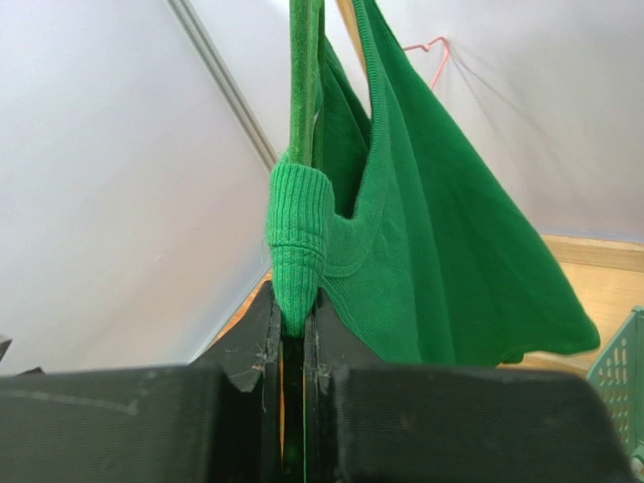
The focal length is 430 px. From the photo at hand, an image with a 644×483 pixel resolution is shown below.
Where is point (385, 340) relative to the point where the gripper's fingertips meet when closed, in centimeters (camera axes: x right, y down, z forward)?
(3.2, 2.0, 1.2)

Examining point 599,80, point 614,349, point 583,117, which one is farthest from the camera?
point 583,117

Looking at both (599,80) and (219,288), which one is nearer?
(599,80)

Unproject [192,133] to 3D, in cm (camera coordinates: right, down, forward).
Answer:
(-29.9, -24.8, 98.1)

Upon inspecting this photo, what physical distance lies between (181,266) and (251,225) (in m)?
0.228

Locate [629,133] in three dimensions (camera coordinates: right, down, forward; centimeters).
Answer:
(43.3, -15.3, 62.9)

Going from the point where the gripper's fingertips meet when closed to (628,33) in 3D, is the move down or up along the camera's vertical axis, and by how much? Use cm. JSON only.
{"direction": "up", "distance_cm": 27.2}

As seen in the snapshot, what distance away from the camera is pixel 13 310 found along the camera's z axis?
2.474ft

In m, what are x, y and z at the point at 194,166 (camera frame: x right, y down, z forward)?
(-0.298, -0.175, 0.994)

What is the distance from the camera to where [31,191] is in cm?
75.2

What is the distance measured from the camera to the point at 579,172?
71.3 cm

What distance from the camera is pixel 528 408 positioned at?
0.108 feet

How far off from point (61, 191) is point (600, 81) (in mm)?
899

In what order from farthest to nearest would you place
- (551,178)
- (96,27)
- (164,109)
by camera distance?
(164,109) > (96,27) > (551,178)

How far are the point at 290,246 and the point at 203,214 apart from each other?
958 millimetres

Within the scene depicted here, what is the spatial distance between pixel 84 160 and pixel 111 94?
0.468 ft

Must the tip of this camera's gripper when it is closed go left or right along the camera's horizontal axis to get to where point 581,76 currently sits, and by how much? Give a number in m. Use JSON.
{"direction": "right", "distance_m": 0.366}

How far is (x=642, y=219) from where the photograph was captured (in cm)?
71.3

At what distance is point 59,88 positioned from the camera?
0.765m

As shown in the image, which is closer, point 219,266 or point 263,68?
point 263,68

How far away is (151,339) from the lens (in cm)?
96.8

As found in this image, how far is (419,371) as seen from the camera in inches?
1.36

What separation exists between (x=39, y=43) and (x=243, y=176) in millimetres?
513

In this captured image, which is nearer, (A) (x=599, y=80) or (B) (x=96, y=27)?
(A) (x=599, y=80)

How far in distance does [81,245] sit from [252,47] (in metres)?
0.539

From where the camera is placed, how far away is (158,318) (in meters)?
0.973

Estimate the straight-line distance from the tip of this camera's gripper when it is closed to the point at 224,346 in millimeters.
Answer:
64
